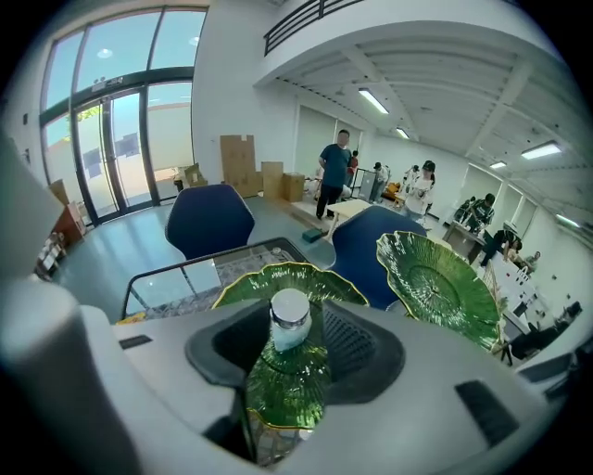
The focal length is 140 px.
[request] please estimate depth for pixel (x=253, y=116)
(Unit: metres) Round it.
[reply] 2.4
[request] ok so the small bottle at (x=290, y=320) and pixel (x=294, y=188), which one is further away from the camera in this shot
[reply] pixel (x=294, y=188)
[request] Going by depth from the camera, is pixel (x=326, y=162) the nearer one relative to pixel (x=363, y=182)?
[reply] Yep
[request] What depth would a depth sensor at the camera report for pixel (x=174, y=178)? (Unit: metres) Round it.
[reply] 2.2
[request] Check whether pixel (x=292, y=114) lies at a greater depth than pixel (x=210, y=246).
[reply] Yep
